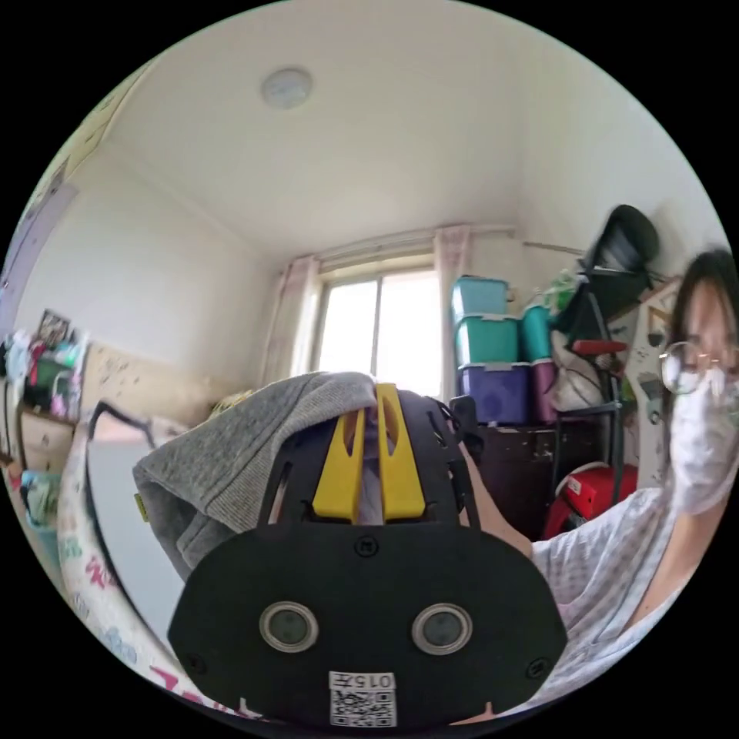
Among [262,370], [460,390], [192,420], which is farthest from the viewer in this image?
[262,370]

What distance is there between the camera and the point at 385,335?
2.36 m

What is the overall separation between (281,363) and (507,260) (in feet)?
9.05

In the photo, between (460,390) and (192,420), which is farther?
(192,420)

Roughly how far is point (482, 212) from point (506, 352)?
185.8 cm

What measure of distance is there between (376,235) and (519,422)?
8.420 feet

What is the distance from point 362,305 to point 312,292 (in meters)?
0.68

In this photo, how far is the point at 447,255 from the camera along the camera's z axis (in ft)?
6.53

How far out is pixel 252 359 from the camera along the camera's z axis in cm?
255.5

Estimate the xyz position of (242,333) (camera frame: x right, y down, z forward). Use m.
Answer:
(-1.662, -0.554, 2.469)

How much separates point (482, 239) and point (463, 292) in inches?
57.33

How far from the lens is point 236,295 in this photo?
7.694 feet

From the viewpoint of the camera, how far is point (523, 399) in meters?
1.09

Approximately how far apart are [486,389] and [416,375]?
1.04m

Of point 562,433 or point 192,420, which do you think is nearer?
point 562,433

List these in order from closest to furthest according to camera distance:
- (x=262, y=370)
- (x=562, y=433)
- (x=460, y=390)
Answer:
(x=562, y=433), (x=460, y=390), (x=262, y=370)

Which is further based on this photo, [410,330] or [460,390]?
[410,330]

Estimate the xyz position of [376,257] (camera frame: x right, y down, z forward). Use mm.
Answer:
(53, -1479, 2450)

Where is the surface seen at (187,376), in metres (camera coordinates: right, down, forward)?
(-1.936, -0.007, 1.779)

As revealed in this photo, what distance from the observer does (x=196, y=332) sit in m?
1.89

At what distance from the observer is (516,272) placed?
1802 mm

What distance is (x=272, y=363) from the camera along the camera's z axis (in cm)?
236.0

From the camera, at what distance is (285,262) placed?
9.369 ft
